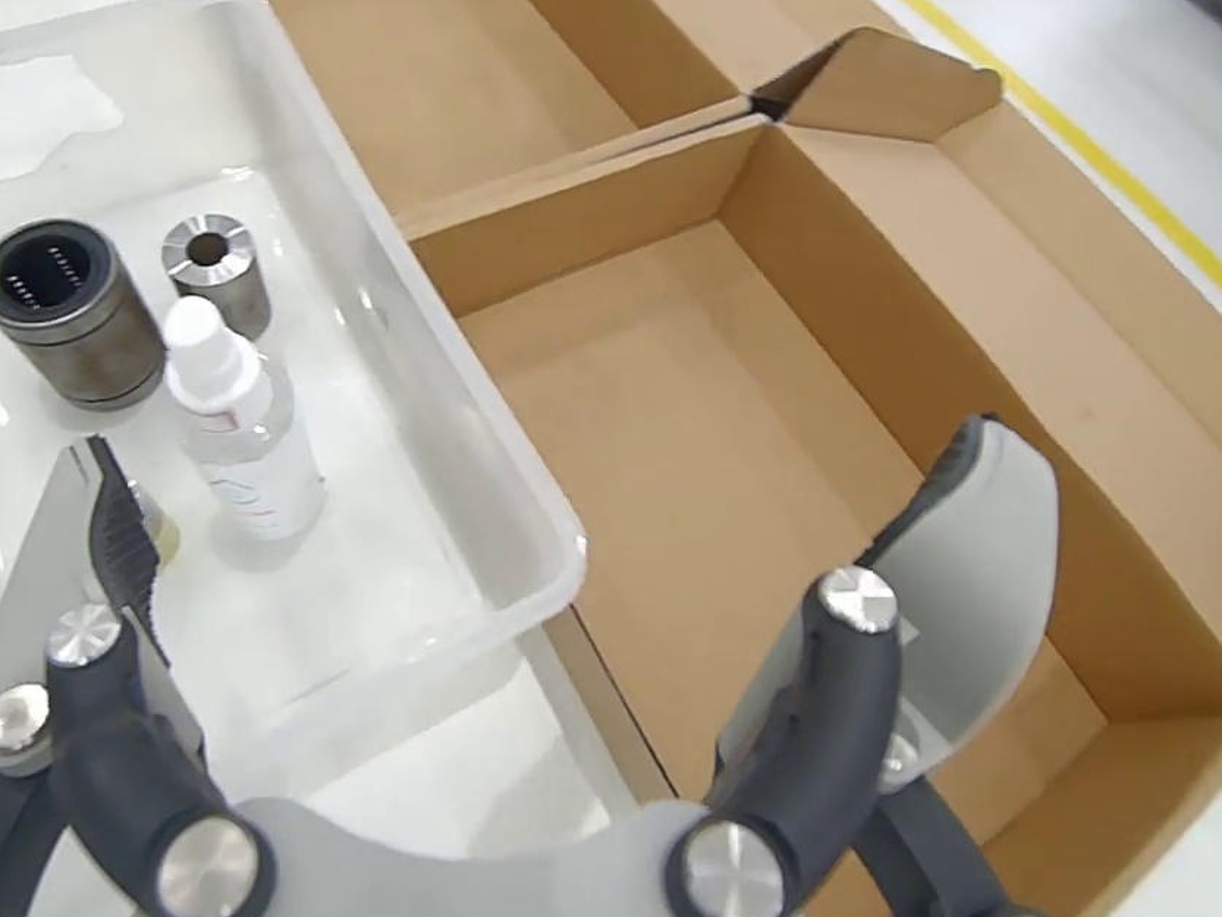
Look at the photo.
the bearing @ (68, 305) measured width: 4.9 cm.
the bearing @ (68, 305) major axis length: 8.3 cm.
